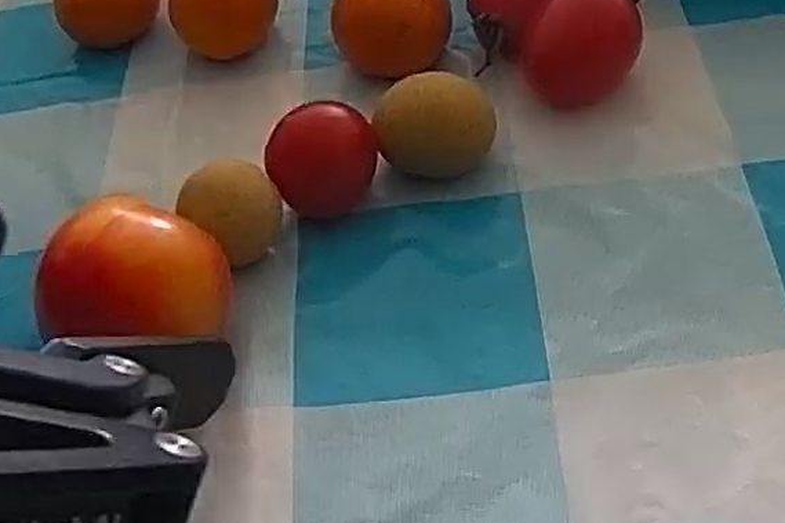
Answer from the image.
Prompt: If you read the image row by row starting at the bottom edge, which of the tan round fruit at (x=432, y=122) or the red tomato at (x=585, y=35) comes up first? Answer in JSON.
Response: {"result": "the tan round fruit"}

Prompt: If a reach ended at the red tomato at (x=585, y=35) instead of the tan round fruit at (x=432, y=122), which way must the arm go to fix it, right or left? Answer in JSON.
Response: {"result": "left"}

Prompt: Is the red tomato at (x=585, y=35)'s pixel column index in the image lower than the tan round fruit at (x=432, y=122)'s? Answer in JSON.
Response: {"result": "no"}

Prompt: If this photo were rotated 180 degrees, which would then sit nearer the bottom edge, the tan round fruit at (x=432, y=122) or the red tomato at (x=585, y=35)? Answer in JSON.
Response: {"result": "the red tomato"}

